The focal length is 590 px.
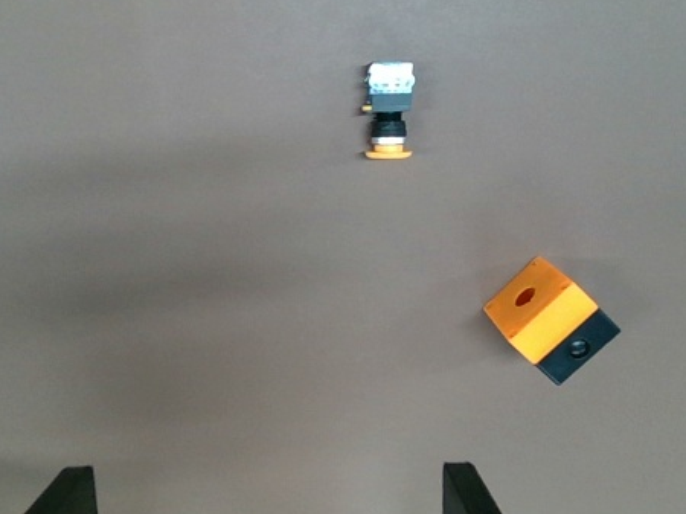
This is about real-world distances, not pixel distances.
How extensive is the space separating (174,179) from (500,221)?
294 mm

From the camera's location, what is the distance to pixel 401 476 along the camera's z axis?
0.622 m

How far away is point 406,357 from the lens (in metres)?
0.579

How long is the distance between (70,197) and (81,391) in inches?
7.60

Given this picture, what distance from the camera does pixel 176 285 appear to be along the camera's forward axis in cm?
53.7

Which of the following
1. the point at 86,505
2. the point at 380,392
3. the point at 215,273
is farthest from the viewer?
the point at 380,392

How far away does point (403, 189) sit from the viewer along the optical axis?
52.7cm

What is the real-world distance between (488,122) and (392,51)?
103 mm

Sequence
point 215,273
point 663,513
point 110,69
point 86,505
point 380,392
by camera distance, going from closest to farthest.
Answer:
point 86,505, point 110,69, point 215,273, point 380,392, point 663,513

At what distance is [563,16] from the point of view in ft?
1.618

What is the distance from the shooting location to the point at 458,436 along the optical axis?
61.2 cm

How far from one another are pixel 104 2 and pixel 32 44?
6.9 cm

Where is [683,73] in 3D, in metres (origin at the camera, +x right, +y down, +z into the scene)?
(0.289, -0.155, 0.516)

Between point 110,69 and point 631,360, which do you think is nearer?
point 110,69

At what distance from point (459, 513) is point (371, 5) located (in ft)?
1.413

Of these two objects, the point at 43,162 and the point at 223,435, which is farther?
the point at 223,435

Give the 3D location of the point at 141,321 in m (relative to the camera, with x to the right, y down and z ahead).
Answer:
(-0.190, 0.060, 0.545)

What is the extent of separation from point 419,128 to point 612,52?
0.171m

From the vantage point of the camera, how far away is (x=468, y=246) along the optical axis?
0.549 m

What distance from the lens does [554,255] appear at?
1.832 feet

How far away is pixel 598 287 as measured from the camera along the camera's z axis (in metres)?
0.572

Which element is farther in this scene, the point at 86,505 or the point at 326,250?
the point at 326,250

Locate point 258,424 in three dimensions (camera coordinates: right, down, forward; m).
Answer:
(-0.085, 0.169, 0.589)
